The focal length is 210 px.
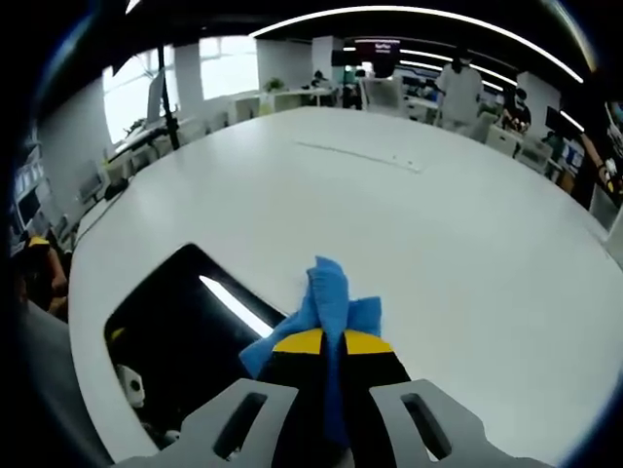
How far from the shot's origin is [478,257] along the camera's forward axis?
0.18 m

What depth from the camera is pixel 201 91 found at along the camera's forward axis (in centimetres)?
331.4

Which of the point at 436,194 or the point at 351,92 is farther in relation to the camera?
the point at 351,92

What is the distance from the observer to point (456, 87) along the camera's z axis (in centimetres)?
131.4

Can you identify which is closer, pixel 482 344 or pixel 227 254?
pixel 482 344

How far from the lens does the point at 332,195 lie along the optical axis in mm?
266

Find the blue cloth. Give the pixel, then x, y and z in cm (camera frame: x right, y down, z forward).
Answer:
[326, 296], at (0.3, 3.4, 11.9)

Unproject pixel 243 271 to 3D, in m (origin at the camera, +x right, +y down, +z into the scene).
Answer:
(-0.070, 0.029, 0.175)

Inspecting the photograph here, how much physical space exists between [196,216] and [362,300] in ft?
0.78

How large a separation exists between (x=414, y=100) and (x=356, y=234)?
2.77m

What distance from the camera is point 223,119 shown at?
13.399ft

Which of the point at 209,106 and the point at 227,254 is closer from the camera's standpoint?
the point at 227,254

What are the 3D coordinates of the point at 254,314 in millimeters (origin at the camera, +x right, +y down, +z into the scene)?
(-50, 55, 139)

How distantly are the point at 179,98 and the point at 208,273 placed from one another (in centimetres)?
535.1

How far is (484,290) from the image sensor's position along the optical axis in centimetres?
15.1

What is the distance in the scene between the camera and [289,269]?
178 mm

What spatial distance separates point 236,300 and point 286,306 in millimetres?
41

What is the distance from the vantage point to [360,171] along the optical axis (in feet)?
1.06

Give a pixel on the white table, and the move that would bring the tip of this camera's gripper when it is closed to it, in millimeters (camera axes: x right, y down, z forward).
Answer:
(438, 224), offset (130, -73, 95)
